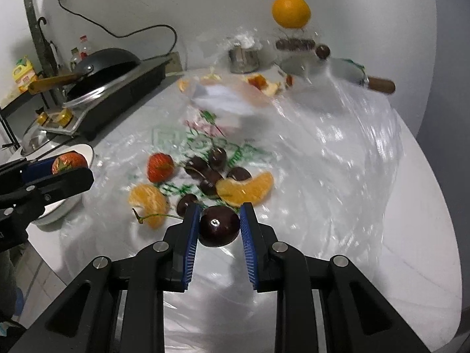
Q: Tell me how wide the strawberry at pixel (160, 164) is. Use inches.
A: 1.4
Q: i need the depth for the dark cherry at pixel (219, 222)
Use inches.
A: 4.4
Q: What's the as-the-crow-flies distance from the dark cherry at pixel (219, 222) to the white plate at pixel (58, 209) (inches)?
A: 9.5
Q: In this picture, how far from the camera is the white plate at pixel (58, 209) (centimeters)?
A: 20.5
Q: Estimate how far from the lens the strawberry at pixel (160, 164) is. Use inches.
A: 9.7
